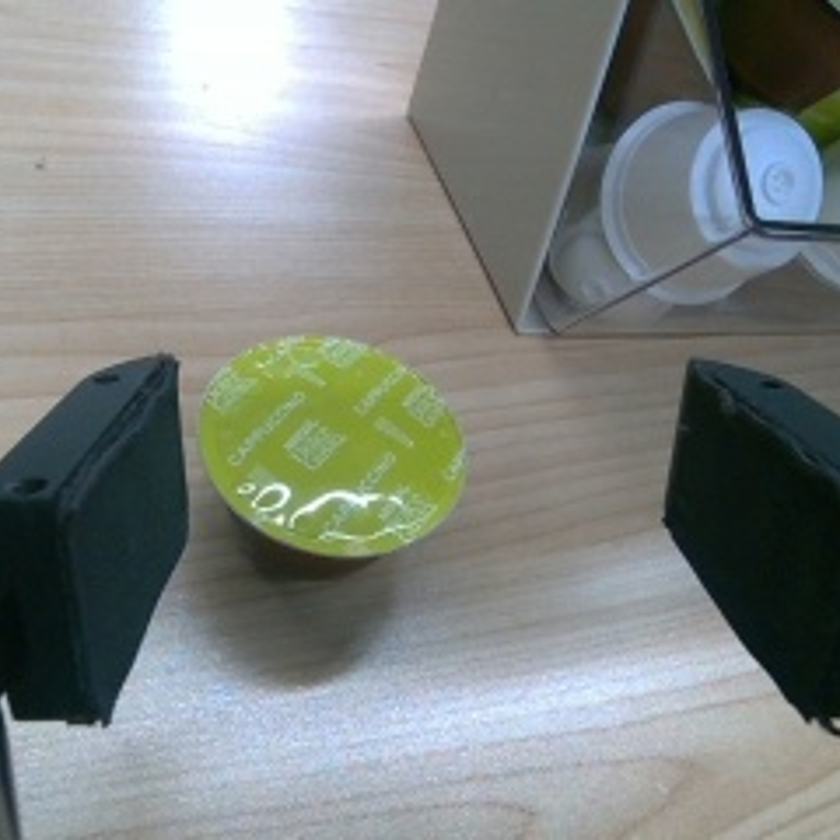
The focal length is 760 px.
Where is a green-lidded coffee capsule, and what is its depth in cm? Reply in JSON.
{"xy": [334, 442], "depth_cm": 14.7}
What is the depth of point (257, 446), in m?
0.142
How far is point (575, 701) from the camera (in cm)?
16.5
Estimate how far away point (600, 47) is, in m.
0.190
